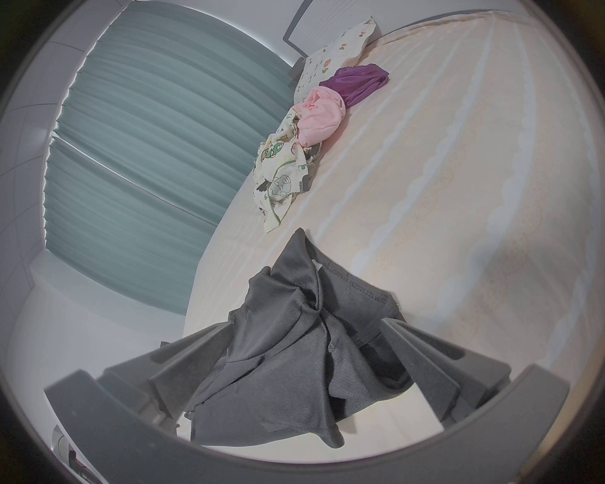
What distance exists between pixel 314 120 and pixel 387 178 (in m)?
0.223

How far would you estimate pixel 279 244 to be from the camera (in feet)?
0.911

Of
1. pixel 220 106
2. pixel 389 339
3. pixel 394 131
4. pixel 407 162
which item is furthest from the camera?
pixel 220 106

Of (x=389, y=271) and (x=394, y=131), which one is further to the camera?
(x=394, y=131)

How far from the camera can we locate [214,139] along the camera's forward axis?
1200 millimetres

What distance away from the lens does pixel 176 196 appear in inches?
51.66

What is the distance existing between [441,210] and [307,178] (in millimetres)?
215

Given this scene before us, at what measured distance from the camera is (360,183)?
18.7 cm

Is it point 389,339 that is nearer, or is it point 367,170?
point 389,339

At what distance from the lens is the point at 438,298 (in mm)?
83

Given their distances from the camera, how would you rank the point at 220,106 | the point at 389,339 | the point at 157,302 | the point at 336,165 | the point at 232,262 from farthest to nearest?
the point at 157,302 → the point at 220,106 → the point at 232,262 → the point at 336,165 → the point at 389,339

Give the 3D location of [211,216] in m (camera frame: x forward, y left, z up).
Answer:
(1.544, 0.934, 0.268)

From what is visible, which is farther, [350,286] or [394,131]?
[394,131]

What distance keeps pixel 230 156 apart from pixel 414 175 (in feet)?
5.258

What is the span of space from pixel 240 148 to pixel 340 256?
5.178 ft

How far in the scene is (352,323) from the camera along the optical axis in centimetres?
12.3

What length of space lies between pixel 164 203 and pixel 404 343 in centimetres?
192.5

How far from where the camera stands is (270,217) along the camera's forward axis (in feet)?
1.045

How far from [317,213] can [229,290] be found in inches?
11.99

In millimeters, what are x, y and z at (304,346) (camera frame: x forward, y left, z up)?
(131, -2, -93)

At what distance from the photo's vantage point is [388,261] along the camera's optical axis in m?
0.123

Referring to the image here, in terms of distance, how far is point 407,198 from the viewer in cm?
13.1

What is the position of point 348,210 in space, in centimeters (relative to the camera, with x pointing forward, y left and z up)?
(18.4, -5.4, 3.8)
